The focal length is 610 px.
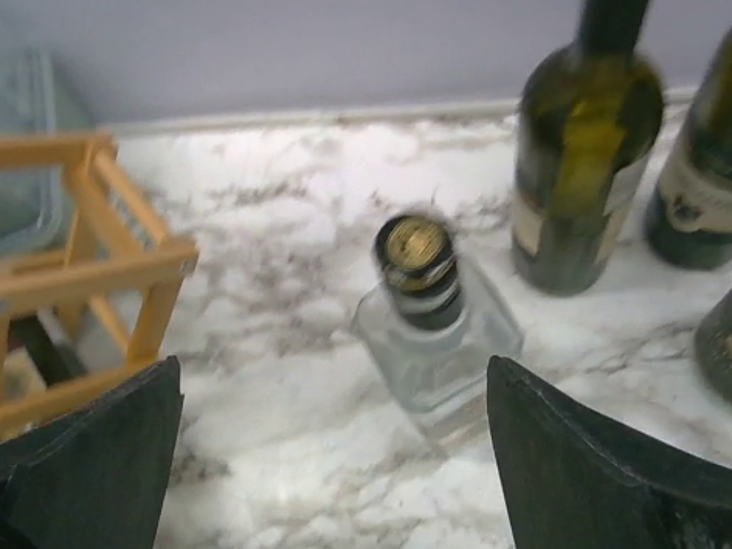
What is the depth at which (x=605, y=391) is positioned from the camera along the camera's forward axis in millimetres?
444

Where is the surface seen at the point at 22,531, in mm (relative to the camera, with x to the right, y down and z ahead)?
(-45, 33, 76)

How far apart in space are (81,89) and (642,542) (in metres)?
0.645

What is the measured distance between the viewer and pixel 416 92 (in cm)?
57.2

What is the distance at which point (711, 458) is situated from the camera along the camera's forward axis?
0.413 m

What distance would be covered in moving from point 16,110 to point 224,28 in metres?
0.180

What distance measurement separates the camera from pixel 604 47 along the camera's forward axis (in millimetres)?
275

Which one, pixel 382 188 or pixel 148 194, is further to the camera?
pixel 148 194

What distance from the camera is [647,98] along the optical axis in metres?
0.303

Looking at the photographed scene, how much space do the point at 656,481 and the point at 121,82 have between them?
0.615 meters

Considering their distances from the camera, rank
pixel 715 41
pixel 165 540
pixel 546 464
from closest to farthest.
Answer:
pixel 546 464
pixel 165 540
pixel 715 41

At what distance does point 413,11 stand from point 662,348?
0.323 metres

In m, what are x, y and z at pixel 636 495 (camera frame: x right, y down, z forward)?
(0.032, 0.026, 0.071)

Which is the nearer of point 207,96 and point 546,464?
point 546,464

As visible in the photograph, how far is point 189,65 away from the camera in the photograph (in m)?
0.560

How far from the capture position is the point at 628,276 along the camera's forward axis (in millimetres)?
475

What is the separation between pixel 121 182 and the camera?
391 millimetres

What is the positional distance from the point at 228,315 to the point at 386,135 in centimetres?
22.0

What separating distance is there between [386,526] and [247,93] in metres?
0.411

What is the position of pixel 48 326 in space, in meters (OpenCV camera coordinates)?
(-0.241, 0.040, 0.455)

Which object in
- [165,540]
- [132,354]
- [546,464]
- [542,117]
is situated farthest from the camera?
[165,540]

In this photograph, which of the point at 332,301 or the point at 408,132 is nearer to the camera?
the point at 332,301

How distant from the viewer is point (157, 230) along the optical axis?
0.371 metres
